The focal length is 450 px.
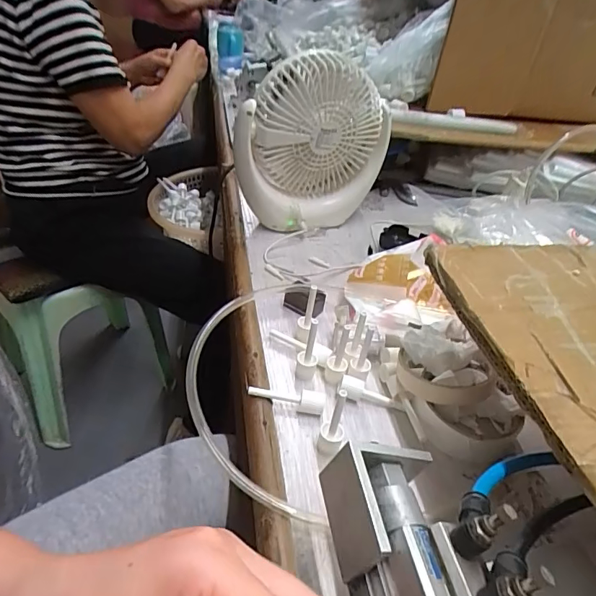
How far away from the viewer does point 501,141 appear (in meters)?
0.71

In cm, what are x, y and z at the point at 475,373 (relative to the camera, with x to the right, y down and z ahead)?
(15.7, 6.7, 40.1)

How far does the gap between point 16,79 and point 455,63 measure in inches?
26.62

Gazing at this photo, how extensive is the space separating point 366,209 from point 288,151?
193mm

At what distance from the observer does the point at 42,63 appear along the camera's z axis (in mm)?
717

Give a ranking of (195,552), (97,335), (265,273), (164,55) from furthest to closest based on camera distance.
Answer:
(97,335) > (164,55) > (265,273) > (195,552)

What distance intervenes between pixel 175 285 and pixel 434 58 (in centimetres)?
61.8

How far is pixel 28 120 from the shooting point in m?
0.74

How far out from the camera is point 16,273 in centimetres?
86.8

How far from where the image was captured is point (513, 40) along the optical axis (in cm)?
68.7

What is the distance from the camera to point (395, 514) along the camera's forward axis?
0.796ft

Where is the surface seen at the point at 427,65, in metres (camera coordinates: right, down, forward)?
(0.208, -0.374, 0.727)

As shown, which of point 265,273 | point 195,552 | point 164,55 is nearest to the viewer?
point 195,552

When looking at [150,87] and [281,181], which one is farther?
[150,87]

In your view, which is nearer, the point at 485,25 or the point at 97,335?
the point at 485,25

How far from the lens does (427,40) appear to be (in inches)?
27.06

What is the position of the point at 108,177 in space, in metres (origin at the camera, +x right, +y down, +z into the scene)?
(-0.352, -0.224, 0.840)

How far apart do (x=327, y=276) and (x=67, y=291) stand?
597mm

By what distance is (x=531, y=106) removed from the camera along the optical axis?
30.25 inches

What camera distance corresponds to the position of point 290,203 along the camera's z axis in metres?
0.60

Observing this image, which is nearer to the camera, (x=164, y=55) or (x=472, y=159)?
(x=472, y=159)

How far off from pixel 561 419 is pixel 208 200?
0.97 metres

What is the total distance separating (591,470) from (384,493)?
0.10m
